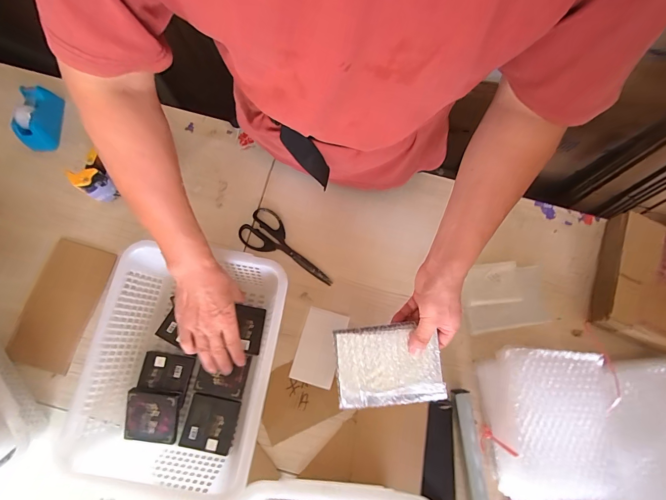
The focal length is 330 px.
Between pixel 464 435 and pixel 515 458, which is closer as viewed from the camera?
pixel 515 458

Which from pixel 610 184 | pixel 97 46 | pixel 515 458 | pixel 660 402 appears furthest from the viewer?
pixel 610 184

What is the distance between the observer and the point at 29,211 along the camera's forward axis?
26.20 inches

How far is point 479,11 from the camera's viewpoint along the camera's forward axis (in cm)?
23.1

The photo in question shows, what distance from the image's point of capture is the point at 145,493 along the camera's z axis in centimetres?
45.9

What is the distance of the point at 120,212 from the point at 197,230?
327 millimetres

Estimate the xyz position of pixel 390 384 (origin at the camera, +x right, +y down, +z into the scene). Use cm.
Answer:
(8.5, 19.9, 49.5)

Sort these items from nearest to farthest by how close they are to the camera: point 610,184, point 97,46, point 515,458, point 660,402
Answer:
point 97,46 → point 515,458 → point 660,402 → point 610,184

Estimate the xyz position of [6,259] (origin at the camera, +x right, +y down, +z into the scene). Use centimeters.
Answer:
(-62.0, 1.7, 63.5)

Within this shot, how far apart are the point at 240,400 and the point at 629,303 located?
0.706m

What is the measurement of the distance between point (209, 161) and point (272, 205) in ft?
0.528

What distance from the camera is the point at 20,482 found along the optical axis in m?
0.505

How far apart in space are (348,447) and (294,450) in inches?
3.58

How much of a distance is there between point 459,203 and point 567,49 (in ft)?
0.654

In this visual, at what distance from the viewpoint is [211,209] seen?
2.155ft

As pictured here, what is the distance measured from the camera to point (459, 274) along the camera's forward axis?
0.444 m

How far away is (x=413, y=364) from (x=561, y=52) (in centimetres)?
40.9

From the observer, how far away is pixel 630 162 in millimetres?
1099

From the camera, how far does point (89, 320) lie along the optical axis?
1.973 ft

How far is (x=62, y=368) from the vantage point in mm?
591

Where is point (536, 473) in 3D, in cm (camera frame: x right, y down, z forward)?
(29.1, 32.0, 47.9)

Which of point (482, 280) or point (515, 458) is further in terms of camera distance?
point (482, 280)

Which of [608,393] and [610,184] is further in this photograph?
[610,184]
